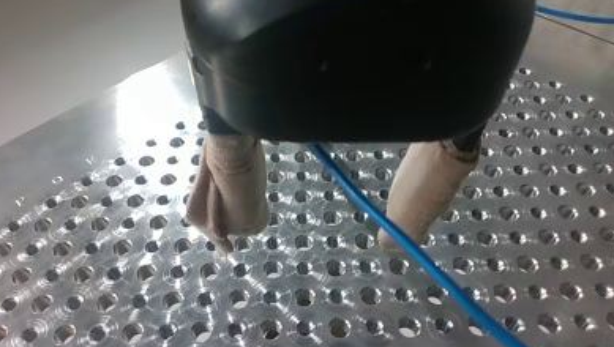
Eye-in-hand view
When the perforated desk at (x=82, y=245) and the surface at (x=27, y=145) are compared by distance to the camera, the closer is the perforated desk at (x=82, y=245).
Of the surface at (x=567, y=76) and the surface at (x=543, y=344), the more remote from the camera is the surface at (x=567, y=76).
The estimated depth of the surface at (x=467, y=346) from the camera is 188 mm.
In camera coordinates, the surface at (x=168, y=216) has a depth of 233 mm.
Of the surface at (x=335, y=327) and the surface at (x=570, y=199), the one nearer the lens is the surface at (x=335, y=327).
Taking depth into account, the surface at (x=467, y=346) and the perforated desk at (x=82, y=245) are 175 mm apart.
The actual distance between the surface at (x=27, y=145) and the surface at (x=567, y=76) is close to 325 mm.
